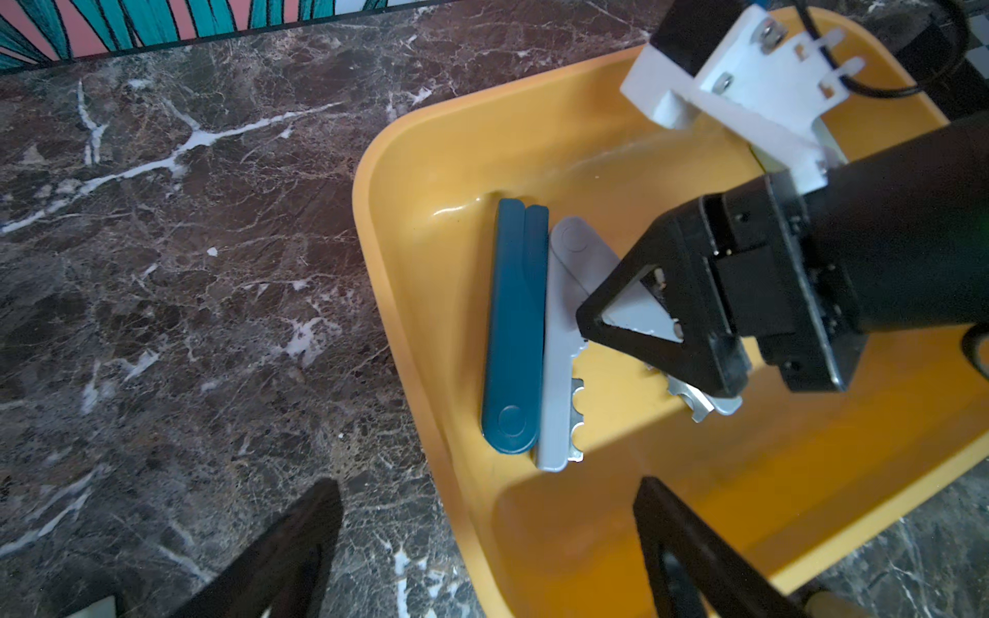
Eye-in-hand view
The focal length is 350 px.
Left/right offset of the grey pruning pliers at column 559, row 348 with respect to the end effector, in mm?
42 mm right.
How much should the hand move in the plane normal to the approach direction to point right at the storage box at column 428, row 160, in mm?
33 mm left, 64 mm up.
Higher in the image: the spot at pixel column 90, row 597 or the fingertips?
The fingertips.
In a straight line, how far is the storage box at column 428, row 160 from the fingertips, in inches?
Approximately 6.6 in.
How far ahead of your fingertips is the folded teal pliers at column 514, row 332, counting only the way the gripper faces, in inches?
Approximately 4.2 in.
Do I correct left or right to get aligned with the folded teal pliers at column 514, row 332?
Right.
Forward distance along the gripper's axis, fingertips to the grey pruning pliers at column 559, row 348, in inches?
Approximately 4.1 in.
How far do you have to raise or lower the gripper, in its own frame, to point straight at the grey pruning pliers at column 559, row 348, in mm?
26 mm down.
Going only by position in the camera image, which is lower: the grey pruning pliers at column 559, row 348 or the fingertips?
The fingertips.
